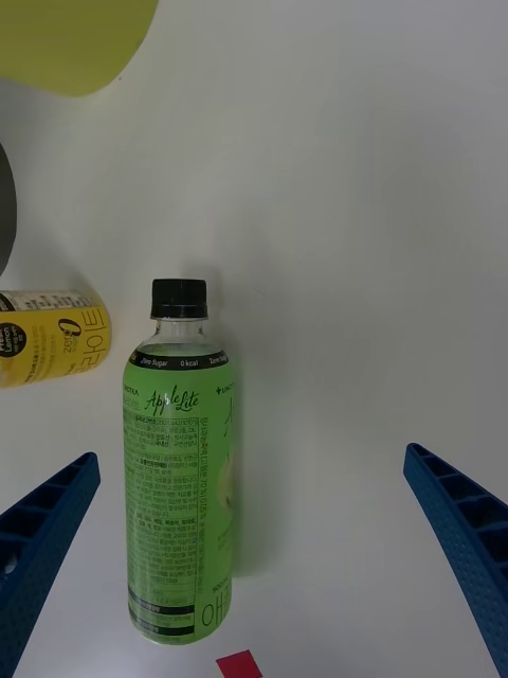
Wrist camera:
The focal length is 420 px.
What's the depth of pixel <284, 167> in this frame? 0.228 m
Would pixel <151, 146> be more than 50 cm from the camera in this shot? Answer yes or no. No
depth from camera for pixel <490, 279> 0.185 m
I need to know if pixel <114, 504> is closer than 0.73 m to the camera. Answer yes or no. Yes
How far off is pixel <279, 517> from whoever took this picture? 0.254 m
